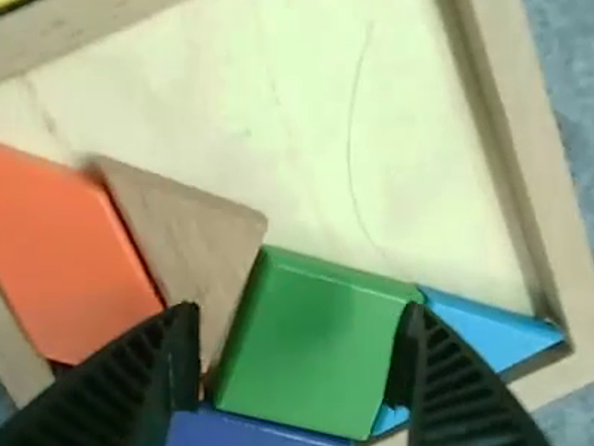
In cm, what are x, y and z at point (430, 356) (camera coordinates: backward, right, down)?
(-11.0, 2.1, 2.1)

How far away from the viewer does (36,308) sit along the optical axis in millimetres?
134

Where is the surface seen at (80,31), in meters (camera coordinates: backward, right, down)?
(-0.121, -0.040, -0.036)

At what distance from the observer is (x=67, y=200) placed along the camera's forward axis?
12.9 centimetres

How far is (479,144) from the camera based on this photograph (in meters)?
0.151

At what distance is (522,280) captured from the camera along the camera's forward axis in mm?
164

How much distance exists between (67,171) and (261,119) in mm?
41

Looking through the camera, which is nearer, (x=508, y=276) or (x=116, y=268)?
(x=116, y=268)

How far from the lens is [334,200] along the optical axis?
150 mm

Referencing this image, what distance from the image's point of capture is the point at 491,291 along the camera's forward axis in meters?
0.163

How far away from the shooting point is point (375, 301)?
5.86 inches

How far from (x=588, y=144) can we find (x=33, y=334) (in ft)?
0.437

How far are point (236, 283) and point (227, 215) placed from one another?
15 mm

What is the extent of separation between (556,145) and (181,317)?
91 millimetres

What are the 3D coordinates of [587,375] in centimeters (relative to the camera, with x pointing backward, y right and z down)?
(-17.2, 7.1, 3.7)

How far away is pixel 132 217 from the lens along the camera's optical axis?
133 mm

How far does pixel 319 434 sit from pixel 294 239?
47 millimetres

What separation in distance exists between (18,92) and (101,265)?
0.124 feet

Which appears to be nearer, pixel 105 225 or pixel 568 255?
pixel 105 225

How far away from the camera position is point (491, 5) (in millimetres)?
137
